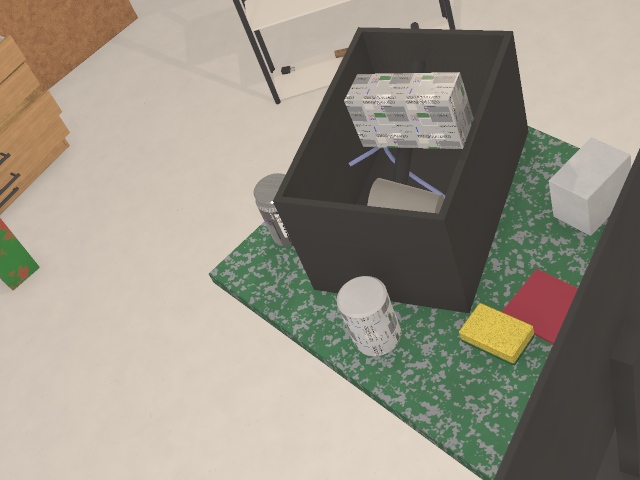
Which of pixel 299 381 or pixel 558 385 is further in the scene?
pixel 299 381

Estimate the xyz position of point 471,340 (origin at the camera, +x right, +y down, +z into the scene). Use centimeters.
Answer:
(21.9, 14.5, 140.0)

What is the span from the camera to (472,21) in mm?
3136

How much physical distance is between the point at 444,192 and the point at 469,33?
26.4cm

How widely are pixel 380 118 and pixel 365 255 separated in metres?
0.208

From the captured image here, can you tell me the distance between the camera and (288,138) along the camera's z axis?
3023mm

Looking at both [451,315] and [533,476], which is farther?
[451,315]

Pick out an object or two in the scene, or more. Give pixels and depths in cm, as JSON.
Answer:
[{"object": "can", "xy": [369, 315], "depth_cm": 136.8}, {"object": "box", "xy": [589, 185], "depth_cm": 143.2}]

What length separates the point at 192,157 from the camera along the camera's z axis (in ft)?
10.137

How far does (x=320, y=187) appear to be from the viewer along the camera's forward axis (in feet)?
4.972

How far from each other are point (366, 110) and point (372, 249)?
212mm

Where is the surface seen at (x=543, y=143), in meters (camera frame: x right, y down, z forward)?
(0.375, -0.162, 1.626)

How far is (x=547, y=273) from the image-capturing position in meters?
1.460

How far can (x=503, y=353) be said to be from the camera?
136.6 centimetres

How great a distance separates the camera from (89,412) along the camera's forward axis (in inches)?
100.83

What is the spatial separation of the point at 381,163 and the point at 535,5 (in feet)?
5.386

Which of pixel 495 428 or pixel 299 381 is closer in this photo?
pixel 495 428

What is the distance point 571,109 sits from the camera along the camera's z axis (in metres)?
2.774
